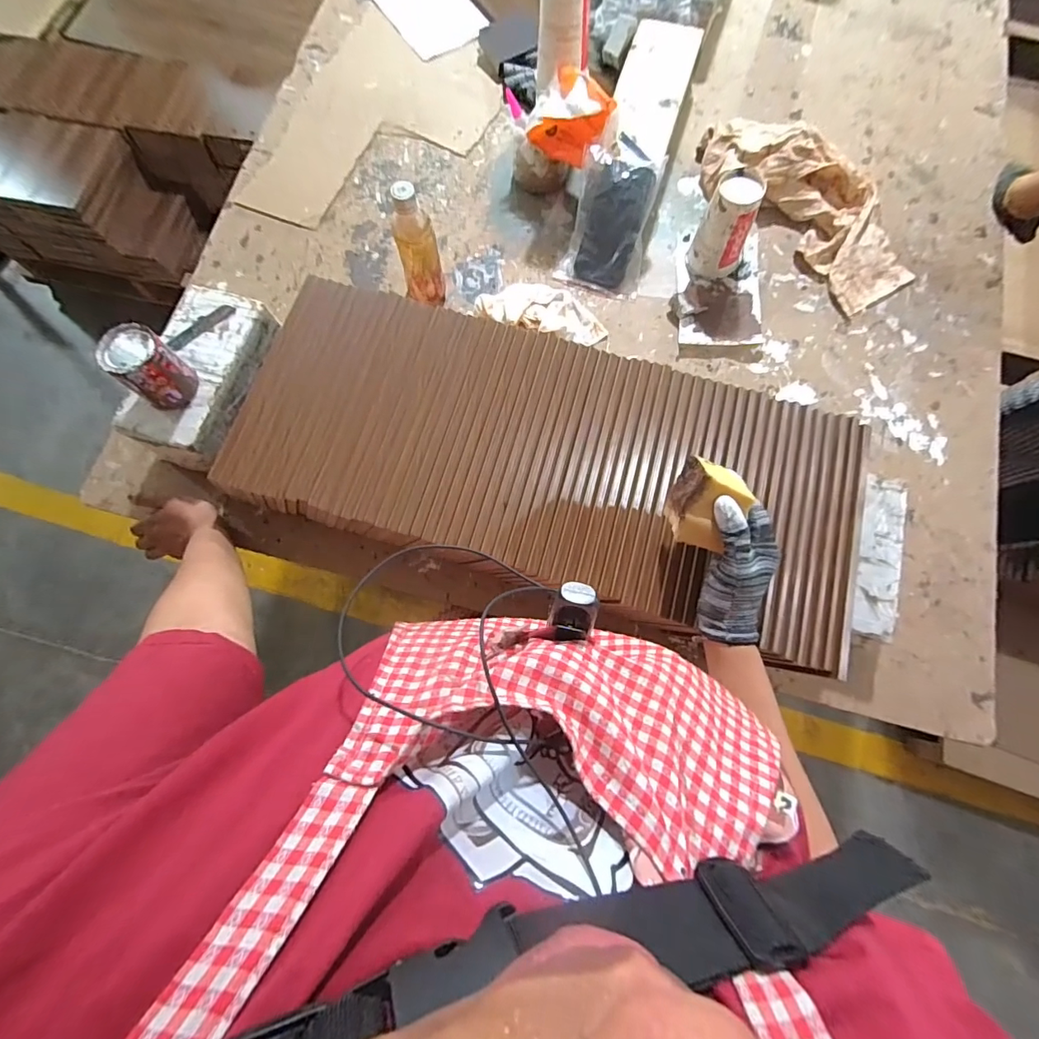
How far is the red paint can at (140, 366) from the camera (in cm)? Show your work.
Opposite edges: (103, 335), (192, 401)
Real size ≈ 12.9 cm
Apparent size = √((192 - 103)² + (401 - 335)²) = 111 px
Focal length ≈ 460 px
Depth = focal length · real size / apparent size = 460 · 12.9 / 111 = 53.5 cm
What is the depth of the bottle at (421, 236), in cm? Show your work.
Opposite edges: (400, 180), (432, 306)
Real size ≈ 18.0 cm
Apparent size = √((432 - 400)² + (306 - 180)²) = 130 px
Depth = focal length · real size / apparent size = 460 · 18.0 / 130 = 63.7 cm
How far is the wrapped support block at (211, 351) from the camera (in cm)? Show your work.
Opposite edges: (238, 295), (158, 446)
Real size ≈ 22.4 cm
Apparent size = √((238 - 158)² + (446 - 295)²) = 171 px
Depth = focal length · real size / apparent size = 460 · 22.4 / 171 = 60.3 cm
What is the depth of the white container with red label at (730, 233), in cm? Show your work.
Opposite edges: (744, 172), (705, 280)
Real size ≈ 16.9 cm
Apparent size = √((744 - 705)² + (280 - 172)²) = 115 px
Depth = focal length · real size / apparent size = 460 · 16.9 / 115 = 67.6 cm
